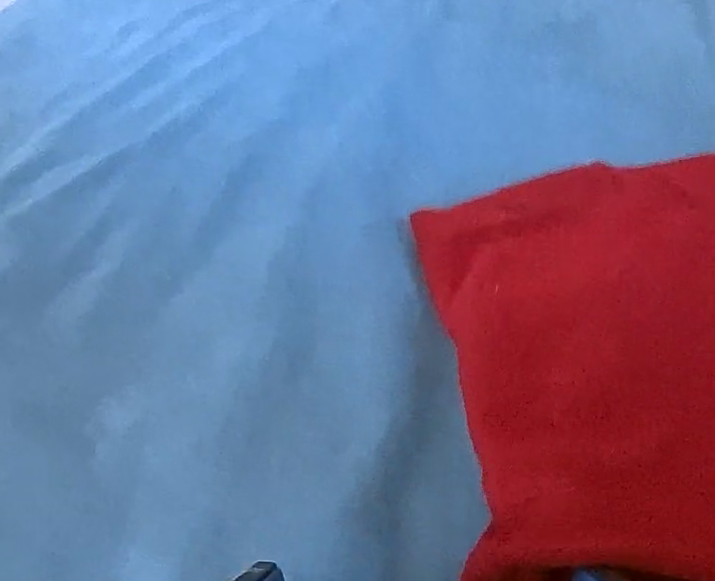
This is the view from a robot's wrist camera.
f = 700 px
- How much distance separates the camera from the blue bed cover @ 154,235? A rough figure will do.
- 269 millimeters
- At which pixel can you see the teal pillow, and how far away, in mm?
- not in the image
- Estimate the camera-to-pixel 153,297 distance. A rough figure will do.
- 243 millimeters
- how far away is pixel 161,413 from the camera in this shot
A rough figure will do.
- 204 millimeters
